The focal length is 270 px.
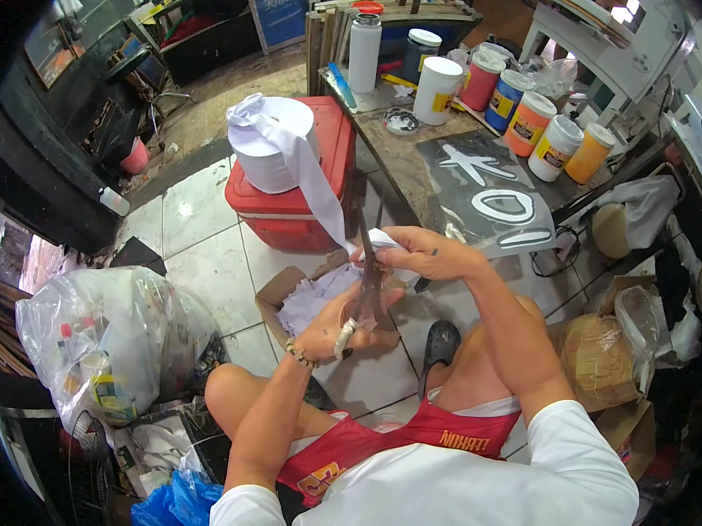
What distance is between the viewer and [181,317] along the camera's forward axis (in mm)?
672

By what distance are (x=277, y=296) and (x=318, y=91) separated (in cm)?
99.5

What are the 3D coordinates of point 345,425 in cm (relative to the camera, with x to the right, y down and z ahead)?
(-1.8, 33.4, 48.5)

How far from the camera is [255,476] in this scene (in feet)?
0.918

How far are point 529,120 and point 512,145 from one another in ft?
0.320

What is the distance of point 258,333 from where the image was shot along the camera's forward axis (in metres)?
0.849

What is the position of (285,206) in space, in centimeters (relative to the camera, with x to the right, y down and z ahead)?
(-15.5, -13.3, 61.6)

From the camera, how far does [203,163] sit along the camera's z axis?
109.8 centimetres

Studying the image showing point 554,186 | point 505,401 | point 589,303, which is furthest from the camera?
point 589,303

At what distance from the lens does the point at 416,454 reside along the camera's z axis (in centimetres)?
33.4

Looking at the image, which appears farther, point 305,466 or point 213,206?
point 213,206

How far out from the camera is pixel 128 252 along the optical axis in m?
0.909

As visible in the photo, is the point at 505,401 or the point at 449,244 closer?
the point at 449,244

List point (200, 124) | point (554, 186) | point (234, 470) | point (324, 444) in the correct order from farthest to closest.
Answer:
point (200, 124)
point (554, 186)
point (324, 444)
point (234, 470)

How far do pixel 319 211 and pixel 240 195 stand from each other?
0.721ft

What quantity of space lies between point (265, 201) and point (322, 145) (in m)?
0.219

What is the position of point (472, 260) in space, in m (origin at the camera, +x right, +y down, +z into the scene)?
(0.147, -0.003, 0.304)

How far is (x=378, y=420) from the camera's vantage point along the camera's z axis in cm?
70.2

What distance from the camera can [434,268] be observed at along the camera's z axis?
31.1 centimetres

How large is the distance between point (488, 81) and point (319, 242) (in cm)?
69.1

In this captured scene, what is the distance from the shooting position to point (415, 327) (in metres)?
0.812

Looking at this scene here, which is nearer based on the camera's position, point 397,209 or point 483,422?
point 483,422

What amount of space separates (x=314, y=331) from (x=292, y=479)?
0.321 meters
